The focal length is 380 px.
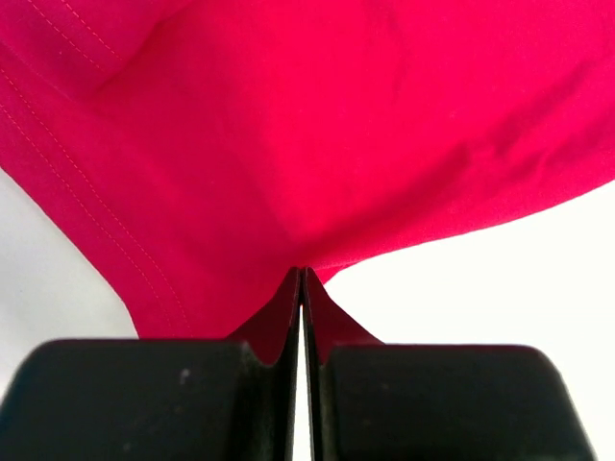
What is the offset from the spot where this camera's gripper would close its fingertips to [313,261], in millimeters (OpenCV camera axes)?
(6, -6, 15)

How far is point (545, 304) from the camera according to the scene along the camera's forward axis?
7.09 inches

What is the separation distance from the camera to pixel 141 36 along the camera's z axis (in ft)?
0.42

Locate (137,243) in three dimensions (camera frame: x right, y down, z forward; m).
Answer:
(-0.069, 0.004, 0.152)

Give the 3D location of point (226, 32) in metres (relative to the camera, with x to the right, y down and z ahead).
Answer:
(-0.029, -0.070, 0.131)

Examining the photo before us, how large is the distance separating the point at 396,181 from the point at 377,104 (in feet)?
0.10

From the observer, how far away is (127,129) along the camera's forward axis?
0.14 m

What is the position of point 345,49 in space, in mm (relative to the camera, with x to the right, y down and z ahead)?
(13, -67, 136)

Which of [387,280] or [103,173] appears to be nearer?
[103,173]

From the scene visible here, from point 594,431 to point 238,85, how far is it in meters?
0.26

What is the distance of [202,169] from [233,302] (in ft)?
0.20

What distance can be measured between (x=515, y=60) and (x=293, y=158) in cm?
9.3

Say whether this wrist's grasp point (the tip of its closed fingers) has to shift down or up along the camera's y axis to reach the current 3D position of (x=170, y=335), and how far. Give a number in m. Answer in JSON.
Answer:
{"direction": "down", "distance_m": 0.028}

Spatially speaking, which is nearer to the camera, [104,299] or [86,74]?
[86,74]

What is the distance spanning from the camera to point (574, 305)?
0.18m

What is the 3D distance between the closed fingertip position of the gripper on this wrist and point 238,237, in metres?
0.03

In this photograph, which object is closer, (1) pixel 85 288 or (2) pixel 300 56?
(2) pixel 300 56

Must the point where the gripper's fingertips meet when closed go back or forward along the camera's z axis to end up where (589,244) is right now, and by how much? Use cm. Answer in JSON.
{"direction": "forward", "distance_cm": 2.3}

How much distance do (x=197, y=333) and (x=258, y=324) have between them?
9.2cm

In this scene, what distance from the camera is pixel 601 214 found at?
16.8 centimetres

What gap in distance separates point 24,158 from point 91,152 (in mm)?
24

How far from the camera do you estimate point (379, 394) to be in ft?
0.10

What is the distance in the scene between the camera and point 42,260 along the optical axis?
5.98 inches

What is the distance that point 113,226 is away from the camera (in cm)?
14.9

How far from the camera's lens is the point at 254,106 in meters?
0.14
